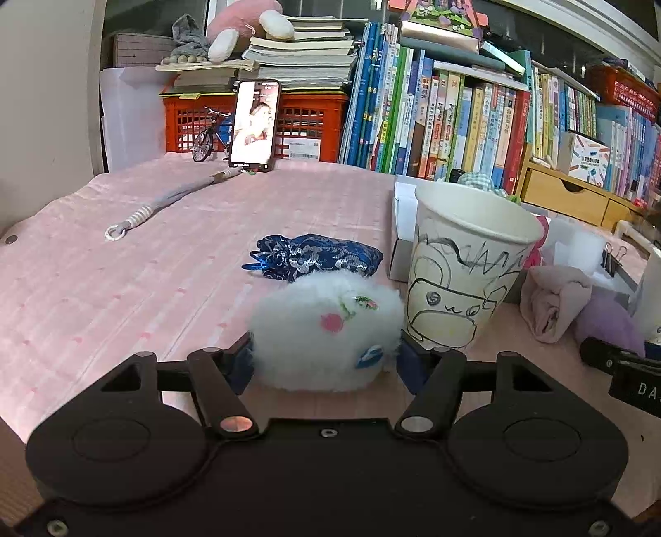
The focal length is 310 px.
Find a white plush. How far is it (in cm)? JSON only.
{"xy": [326, 335], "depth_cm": 12.1}
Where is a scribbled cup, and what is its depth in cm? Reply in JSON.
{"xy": [467, 264], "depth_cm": 13.5}
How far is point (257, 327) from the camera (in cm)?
12.4
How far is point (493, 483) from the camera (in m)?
0.037
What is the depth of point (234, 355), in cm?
10.6
